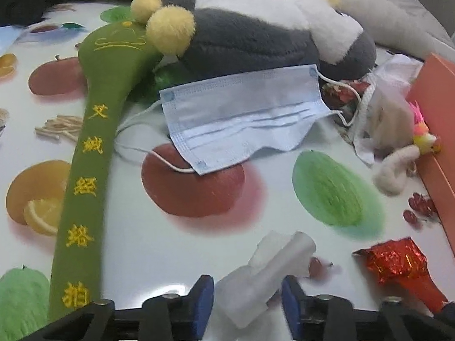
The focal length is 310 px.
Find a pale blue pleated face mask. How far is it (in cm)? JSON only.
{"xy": [245, 116], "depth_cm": 28.5}
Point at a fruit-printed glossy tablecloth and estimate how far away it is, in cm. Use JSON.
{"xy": [151, 236], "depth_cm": 20.9}
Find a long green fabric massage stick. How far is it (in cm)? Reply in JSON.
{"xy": [84, 182], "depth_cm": 18.4}
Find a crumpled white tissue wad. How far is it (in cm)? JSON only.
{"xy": [274, 274], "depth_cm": 16.3}
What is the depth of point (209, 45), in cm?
24.4
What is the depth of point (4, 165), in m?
0.206
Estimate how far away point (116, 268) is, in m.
0.188
